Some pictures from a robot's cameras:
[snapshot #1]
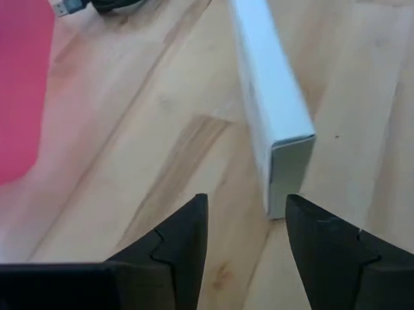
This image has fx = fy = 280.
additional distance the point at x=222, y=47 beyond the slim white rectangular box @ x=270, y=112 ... 148 mm
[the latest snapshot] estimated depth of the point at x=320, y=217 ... 81 mm
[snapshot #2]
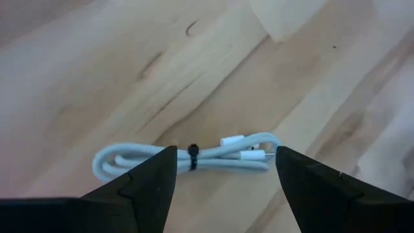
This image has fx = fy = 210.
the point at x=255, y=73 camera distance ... 148 mm
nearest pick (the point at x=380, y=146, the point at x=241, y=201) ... the point at x=241, y=201
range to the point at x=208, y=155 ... 128 mm
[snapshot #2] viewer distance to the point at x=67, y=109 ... 115 mm
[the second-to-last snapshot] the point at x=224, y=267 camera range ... 158 mm
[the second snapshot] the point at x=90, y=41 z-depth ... 114 mm
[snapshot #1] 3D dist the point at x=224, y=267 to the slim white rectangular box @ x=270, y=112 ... 100 mm
